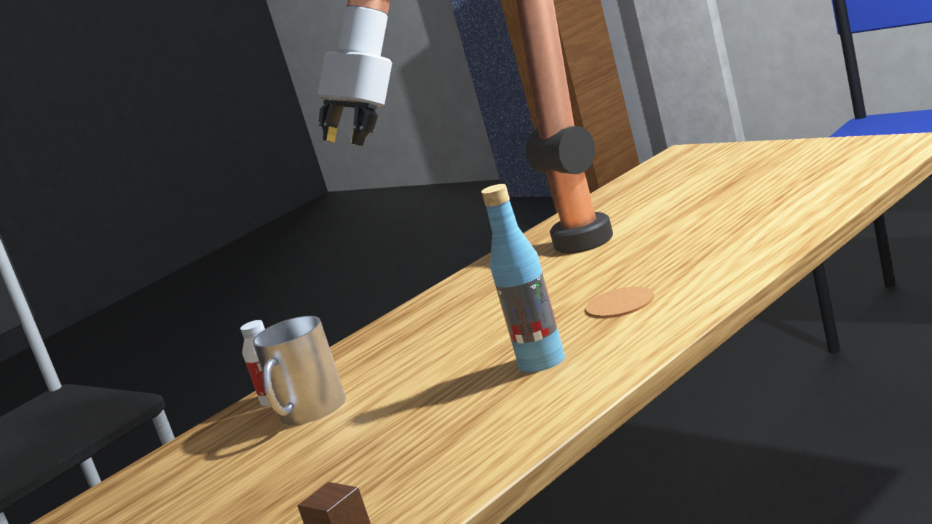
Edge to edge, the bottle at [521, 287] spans 0.06 m.
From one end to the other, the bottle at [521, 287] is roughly 0.24 m.
